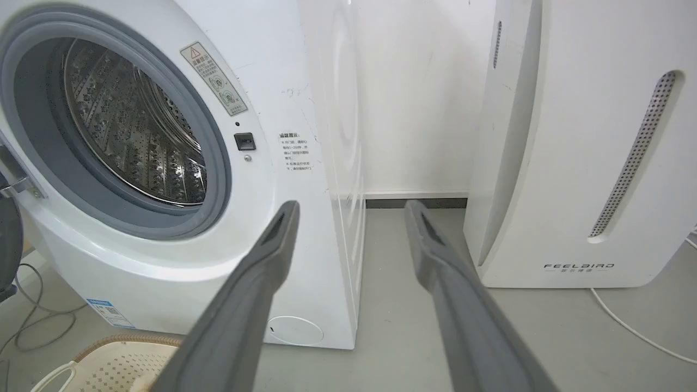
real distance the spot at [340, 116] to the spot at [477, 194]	412 mm
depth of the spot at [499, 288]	652 mm
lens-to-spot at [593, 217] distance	481 mm
